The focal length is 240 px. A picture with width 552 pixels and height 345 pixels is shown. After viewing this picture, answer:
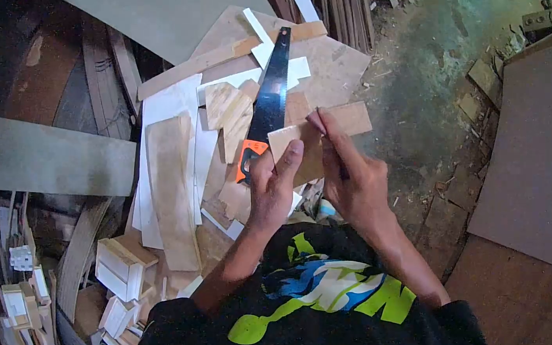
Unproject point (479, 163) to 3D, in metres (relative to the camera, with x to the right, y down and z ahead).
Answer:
(1.316, -0.084, 1.154)

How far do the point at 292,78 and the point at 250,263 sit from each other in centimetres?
52.5

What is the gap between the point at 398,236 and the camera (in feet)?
0.922

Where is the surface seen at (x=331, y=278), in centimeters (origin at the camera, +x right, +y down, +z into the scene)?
(7.7, 15.1, 31.5)

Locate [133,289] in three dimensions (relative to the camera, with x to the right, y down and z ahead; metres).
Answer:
(-0.469, 0.363, 0.609)

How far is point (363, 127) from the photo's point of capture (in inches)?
24.01

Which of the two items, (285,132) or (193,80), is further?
(193,80)

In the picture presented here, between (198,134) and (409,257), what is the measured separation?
0.627 metres

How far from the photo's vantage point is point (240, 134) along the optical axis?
663 millimetres

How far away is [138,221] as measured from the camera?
0.710 meters

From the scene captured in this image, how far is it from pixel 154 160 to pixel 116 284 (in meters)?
0.424

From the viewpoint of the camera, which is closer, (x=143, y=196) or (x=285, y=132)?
(x=285, y=132)

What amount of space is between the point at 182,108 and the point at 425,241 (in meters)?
1.457

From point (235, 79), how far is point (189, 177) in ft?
1.050

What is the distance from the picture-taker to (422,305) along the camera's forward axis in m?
0.254

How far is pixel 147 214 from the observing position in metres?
0.706

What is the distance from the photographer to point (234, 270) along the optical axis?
0.321 metres

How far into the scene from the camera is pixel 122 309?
0.557 meters

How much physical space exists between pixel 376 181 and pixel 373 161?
0.021m

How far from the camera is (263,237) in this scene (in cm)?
30.7
